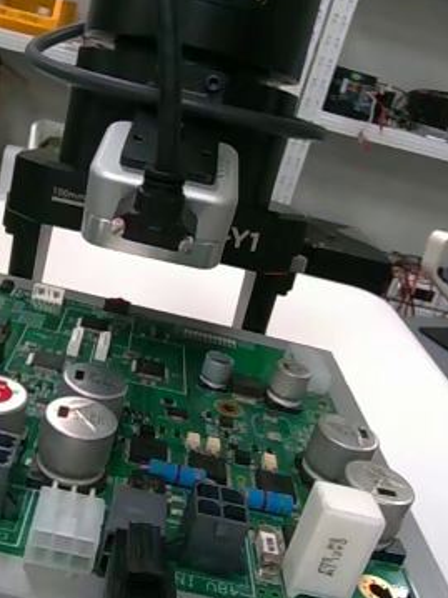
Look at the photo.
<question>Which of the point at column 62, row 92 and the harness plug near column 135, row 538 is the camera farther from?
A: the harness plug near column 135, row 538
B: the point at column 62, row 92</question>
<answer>B: the point at column 62, row 92</answer>
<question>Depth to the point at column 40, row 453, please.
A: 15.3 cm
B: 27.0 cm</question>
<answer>A: 15.3 cm</answer>
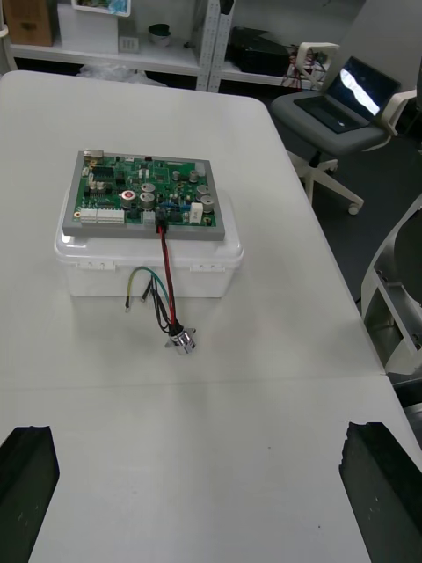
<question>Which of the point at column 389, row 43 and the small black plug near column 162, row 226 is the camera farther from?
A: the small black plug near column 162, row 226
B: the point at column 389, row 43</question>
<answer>B: the point at column 389, row 43</answer>
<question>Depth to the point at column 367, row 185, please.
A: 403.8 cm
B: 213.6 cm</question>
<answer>B: 213.6 cm</answer>
